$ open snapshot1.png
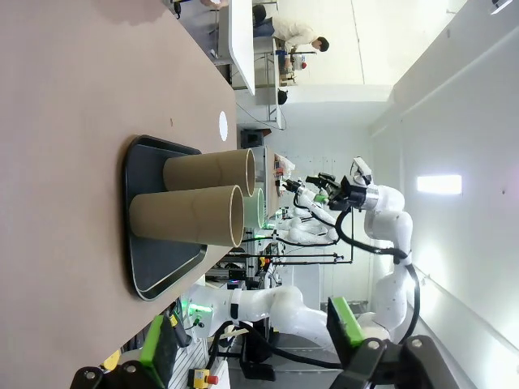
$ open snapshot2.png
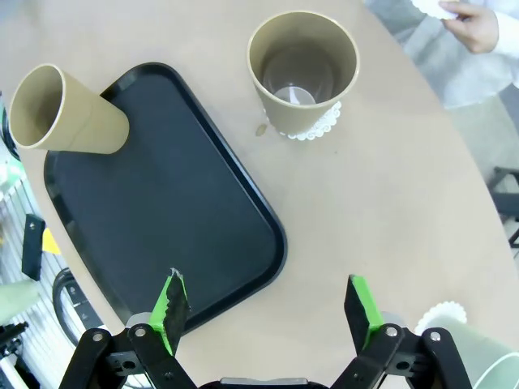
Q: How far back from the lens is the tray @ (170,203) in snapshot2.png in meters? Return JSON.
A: {"estimate_m": 0.36}
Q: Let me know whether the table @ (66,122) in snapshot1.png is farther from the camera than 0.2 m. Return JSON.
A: {"estimate": true}
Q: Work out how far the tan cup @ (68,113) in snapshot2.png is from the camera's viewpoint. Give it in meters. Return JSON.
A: {"estimate_m": 0.22}
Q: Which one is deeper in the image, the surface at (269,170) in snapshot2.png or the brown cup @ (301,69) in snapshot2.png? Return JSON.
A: {"estimate": "surface at (269,170) in snapshot2.png"}
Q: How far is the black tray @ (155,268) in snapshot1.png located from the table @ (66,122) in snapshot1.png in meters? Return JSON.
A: {"estimate_m": 0.30}
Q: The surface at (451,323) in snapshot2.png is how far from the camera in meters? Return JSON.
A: {"estimate_m": 0.33}
